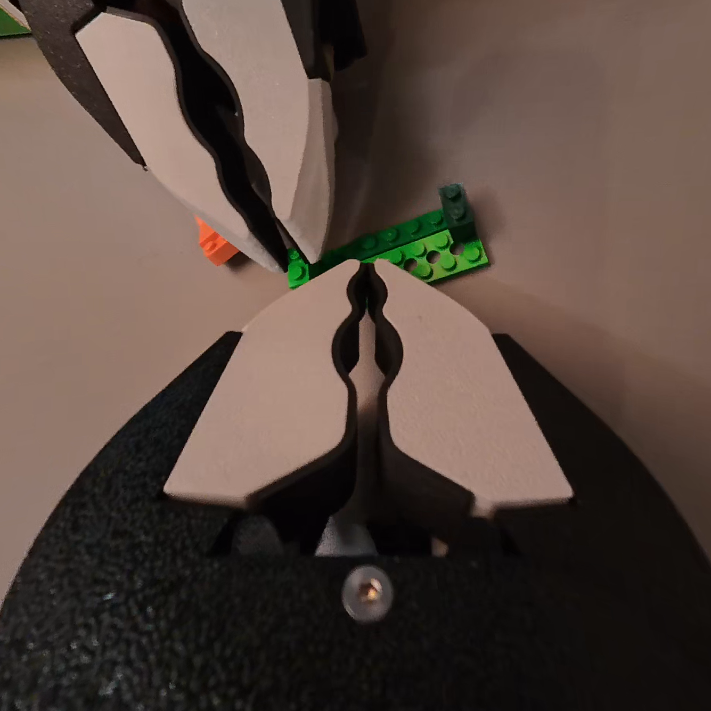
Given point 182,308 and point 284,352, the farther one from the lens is point 182,308.
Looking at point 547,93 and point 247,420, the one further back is point 547,93.
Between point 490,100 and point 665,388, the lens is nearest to point 665,388.
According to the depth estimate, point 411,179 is 14.9 centimeters from the camera.
